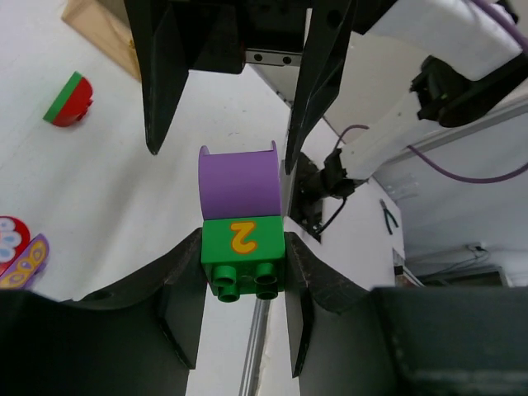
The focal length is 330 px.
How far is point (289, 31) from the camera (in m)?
0.207
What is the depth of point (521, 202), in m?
1.177
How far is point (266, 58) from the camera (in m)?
0.221
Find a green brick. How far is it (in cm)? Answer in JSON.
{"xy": [250, 261], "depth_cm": 12.0}
